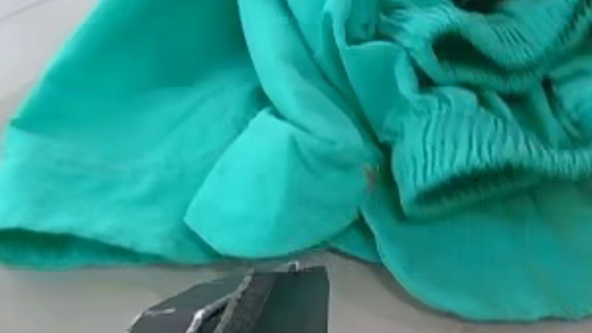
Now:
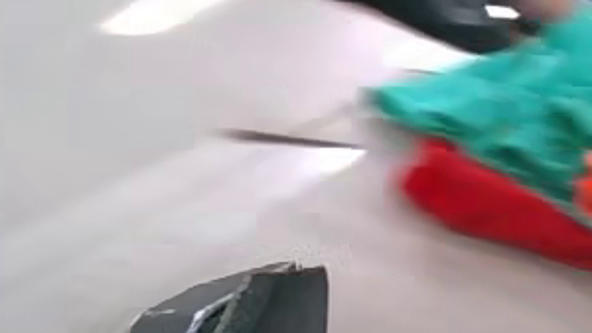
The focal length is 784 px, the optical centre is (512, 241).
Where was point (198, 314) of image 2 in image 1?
on the gripper
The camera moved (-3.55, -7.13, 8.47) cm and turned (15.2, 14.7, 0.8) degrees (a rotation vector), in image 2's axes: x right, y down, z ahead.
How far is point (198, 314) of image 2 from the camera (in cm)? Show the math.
Match in image 1: it moves with the camera, so can't triangulate
Depth by eye ≈ 7.2 cm
